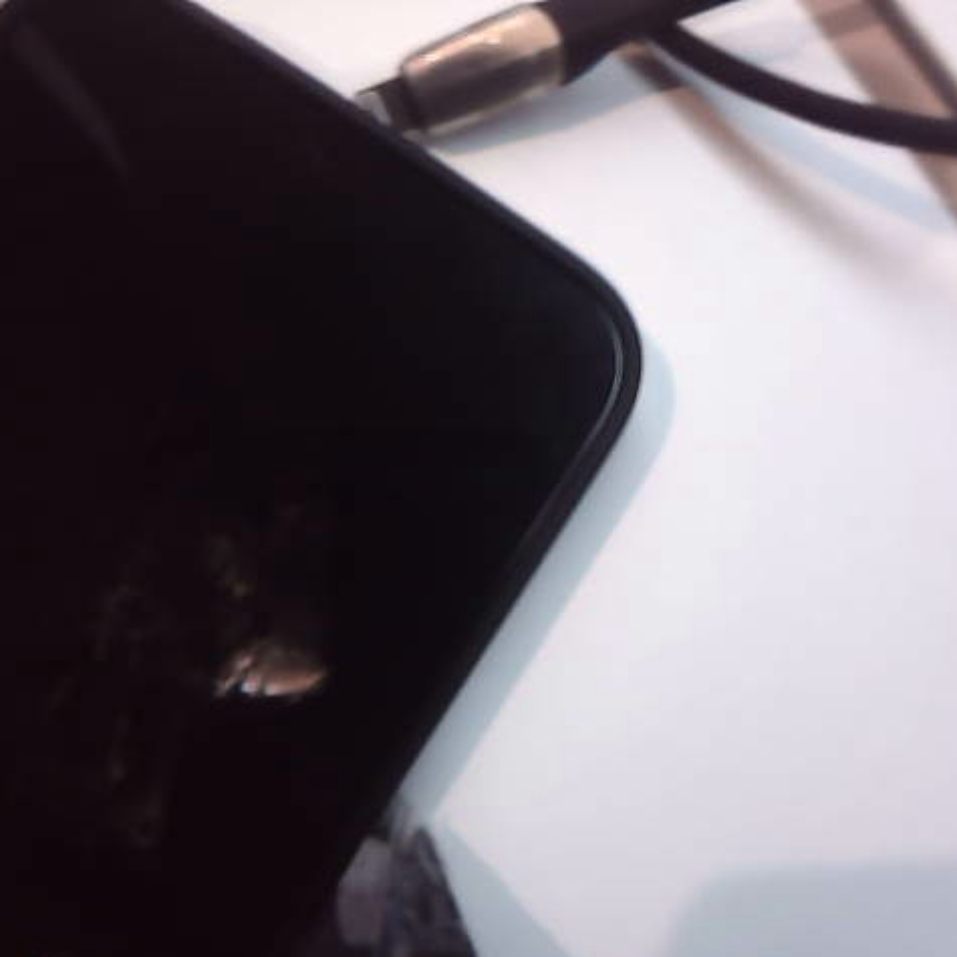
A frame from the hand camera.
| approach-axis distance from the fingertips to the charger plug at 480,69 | 5.9 centimeters |
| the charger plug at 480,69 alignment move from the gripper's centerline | 0.8 centimeters right, 6.6 centimeters up |
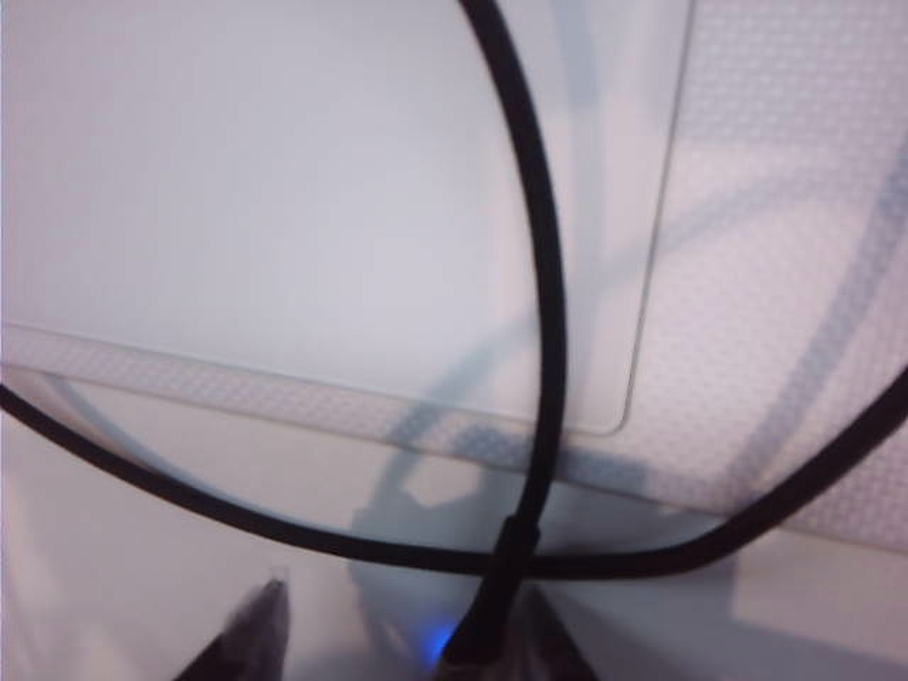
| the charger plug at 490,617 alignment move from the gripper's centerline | 1.3 centimeters right, 0.4 centimeters down |
